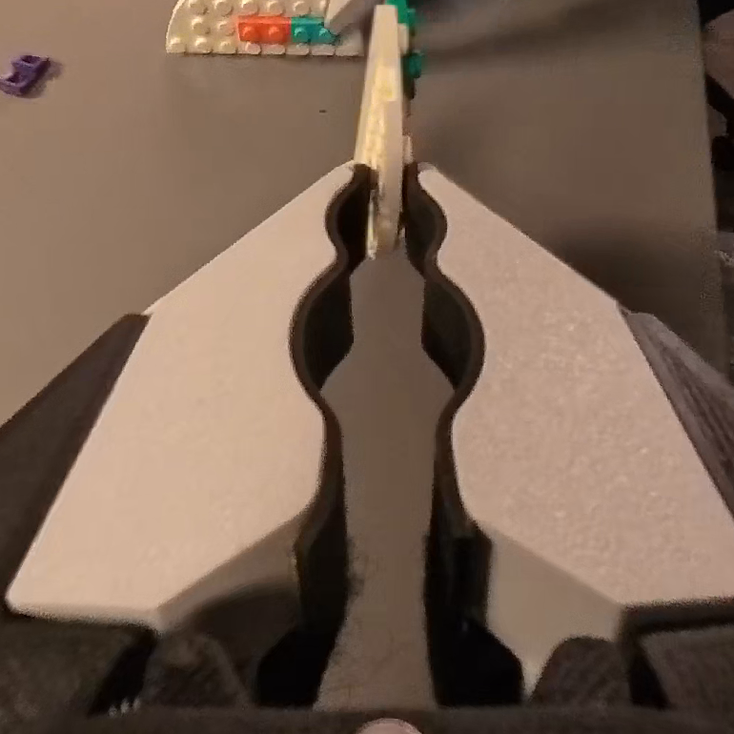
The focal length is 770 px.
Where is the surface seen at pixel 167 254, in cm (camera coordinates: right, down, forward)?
(-5.3, -3.3, 20.7)

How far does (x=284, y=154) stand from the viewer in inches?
8.83

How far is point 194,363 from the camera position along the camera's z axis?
9.0cm

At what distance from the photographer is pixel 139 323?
96 millimetres

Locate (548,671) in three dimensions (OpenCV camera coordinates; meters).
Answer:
(0.014, 0.023, 0.064)

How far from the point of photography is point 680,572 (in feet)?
0.227

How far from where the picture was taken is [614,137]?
23.5 centimetres

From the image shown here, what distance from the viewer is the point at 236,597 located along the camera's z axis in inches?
2.74

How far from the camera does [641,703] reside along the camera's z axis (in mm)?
65

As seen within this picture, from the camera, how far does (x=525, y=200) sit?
0.728ft

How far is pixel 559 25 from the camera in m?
0.259
